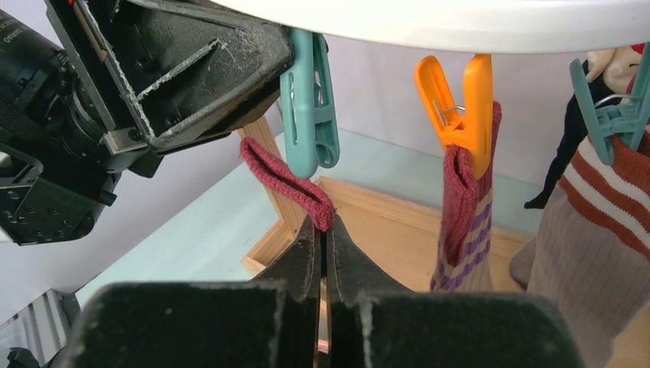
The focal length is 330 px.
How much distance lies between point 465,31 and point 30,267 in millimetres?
932

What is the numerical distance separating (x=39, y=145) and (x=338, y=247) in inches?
9.00

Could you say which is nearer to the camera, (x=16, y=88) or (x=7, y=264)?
(x=16, y=88)

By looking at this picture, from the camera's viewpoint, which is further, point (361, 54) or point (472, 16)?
point (361, 54)

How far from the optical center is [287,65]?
124mm

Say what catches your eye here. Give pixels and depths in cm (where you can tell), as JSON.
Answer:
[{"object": "hanger", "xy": [460, 17]}, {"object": "maroon sock", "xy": [285, 182], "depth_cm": 12.8}]

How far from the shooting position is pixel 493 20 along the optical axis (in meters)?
0.079

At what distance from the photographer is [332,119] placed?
136 mm

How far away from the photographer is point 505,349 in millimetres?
30

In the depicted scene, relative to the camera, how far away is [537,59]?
0.457 meters

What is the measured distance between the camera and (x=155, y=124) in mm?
151

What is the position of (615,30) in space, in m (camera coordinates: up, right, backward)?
(0.034, 0.064, -0.072)

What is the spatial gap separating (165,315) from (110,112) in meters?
0.159

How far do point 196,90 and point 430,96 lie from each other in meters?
0.102

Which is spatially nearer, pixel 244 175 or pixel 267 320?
pixel 267 320

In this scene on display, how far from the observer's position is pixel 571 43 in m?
0.077

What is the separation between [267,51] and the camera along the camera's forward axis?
0.123 meters

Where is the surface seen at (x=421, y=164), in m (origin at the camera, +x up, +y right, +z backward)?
(0.042, 0.200, -0.707)
